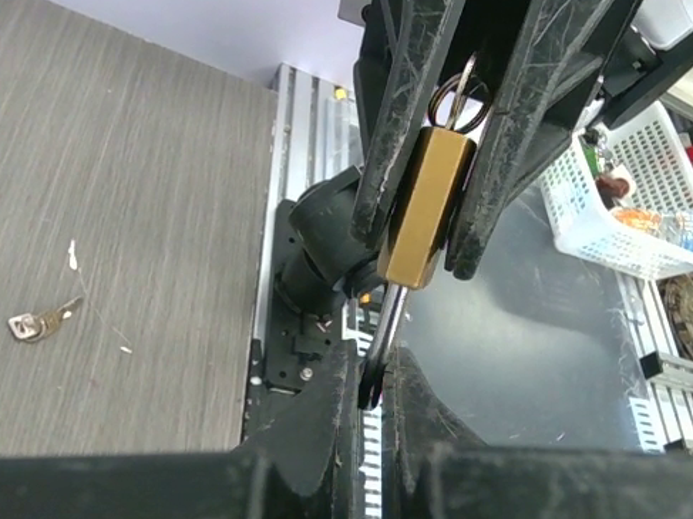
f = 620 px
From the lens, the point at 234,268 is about 56.1 cm away.
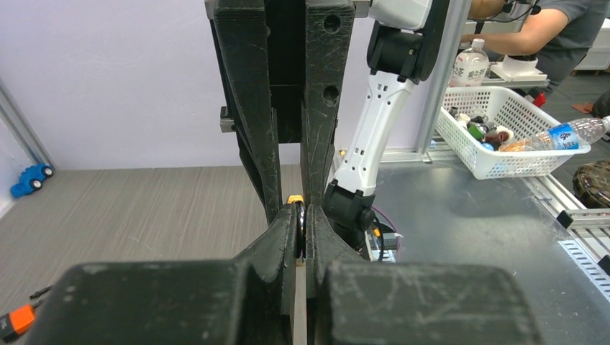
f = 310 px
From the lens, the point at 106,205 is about 70.6 cm away.
